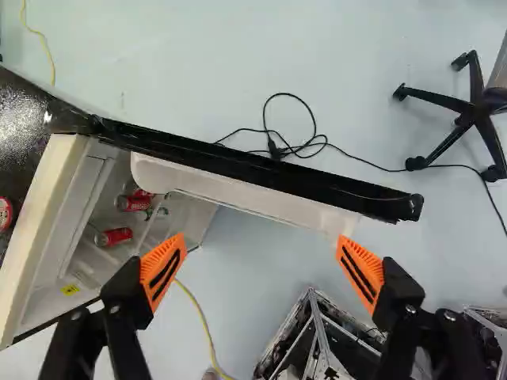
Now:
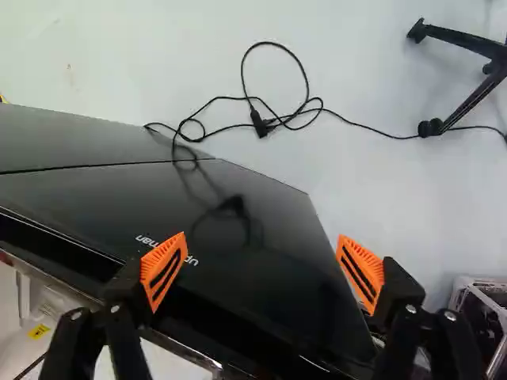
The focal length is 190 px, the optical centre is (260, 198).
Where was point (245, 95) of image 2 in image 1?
[264, 129]
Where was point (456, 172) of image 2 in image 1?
[442, 202]
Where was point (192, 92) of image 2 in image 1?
[222, 123]
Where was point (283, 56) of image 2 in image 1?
[296, 103]
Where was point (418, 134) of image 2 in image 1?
[406, 169]
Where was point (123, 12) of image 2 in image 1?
[176, 62]
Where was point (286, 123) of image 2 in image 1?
[296, 152]
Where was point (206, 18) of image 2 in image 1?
[240, 73]
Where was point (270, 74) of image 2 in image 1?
[286, 115]
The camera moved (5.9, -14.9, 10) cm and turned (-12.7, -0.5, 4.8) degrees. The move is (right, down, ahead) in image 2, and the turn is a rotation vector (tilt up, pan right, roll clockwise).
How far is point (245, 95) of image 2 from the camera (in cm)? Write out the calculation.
Same point in image 1: (264, 129)
Lens distortion: small
With the camera's turn undone = (264, 129) rotated by (12.7, 0.5, -4.8) degrees = (258, 76)
Disparity in y = 76 - 95 = -19 px
Pixels from centre = 76 - 198 = -122 px
Depth = (focal length * move down - pixels from centre * move ahead) / disparity = (190 * (-14.9) - (-122) * 10) / (-19) = (-2831 - (-1220)) / (-19) = -1611 / (-19) = 84.8 cm
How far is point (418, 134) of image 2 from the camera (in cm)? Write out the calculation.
Same point in image 1: (406, 169)
Lens distortion: small
With the camera's turn undone = (406, 169) rotated by (12.7, 0.5, -4.8) degrees = (414, 110)
Disparity in y = 110 - 134 = -24 px
Pixels from centre = 110 - 198 = -88 px
Depth = (focal length * move down - pixels from centre * move ahead) / disparity = (190 * (-14.9) - (-88) * 10) / (-24) = (-2831 - (-880)) / (-24) = -1951 / (-24) = 81.3 cm
